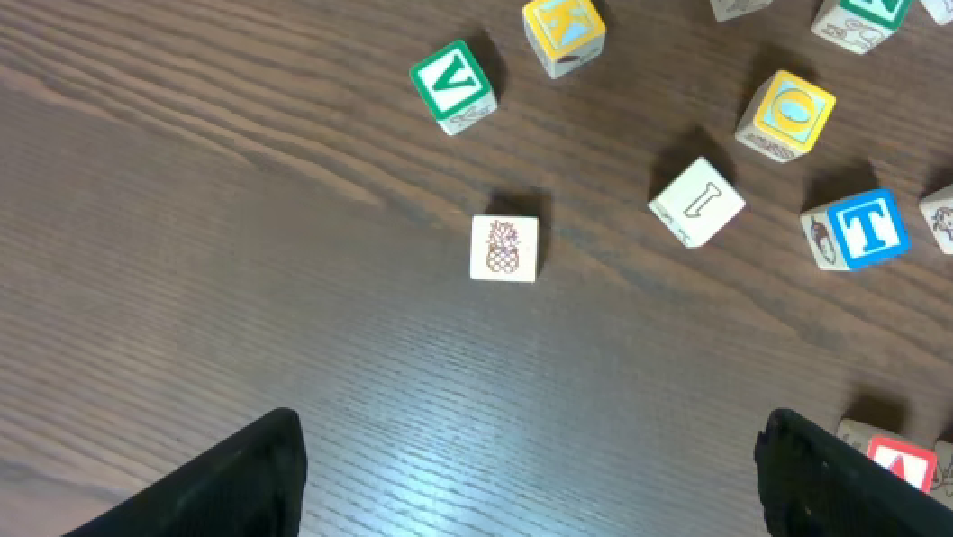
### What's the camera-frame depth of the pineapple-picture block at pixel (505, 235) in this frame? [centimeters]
27.0 cm.

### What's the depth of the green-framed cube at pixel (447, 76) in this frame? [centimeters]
27.5 cm.

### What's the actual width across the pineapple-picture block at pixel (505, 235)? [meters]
0.031 m.

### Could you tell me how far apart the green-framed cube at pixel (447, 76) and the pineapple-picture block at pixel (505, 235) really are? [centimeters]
8.0 cm.

